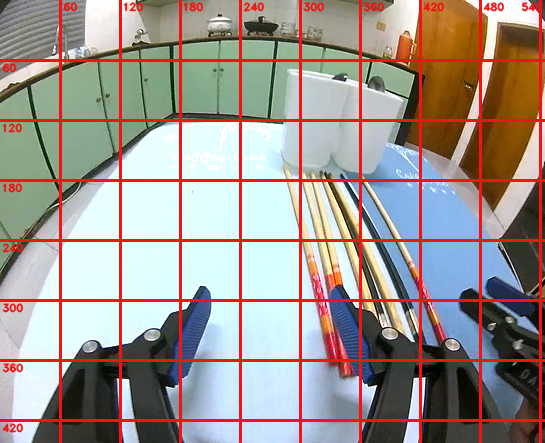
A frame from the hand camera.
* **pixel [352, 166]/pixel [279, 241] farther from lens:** pixel [352, 166]
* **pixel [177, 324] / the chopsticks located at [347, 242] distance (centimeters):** 16.0
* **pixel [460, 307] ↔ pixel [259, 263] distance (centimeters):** 20.0
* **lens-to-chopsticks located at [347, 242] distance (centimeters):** 19.8
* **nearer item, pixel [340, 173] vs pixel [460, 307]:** pixel [460, 307]
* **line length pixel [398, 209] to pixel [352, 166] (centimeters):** 9.2
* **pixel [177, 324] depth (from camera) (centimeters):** 7.9
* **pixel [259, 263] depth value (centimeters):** 17.9
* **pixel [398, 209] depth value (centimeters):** 25.4
